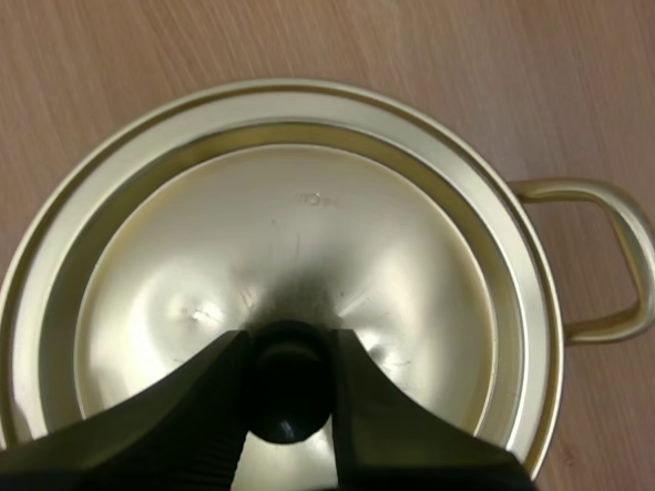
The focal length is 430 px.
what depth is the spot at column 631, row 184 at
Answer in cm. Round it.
22 cm
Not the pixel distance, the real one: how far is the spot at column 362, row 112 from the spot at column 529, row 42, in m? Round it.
0.13 m
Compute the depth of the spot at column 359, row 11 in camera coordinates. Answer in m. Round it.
0.20 m
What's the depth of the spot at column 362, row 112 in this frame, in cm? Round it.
13 cm
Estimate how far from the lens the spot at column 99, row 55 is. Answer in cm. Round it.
19 cm
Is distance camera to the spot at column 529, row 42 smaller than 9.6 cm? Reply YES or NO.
NO
